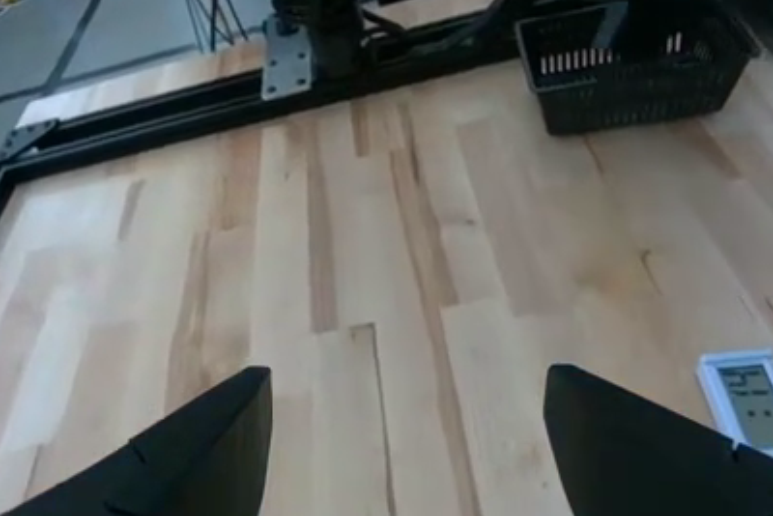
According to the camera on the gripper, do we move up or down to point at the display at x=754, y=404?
It's down.

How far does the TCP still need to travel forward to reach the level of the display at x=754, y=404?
17.0 centimetres in the pointing direction.

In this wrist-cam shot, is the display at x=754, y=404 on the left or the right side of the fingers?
Going by the photo, right.

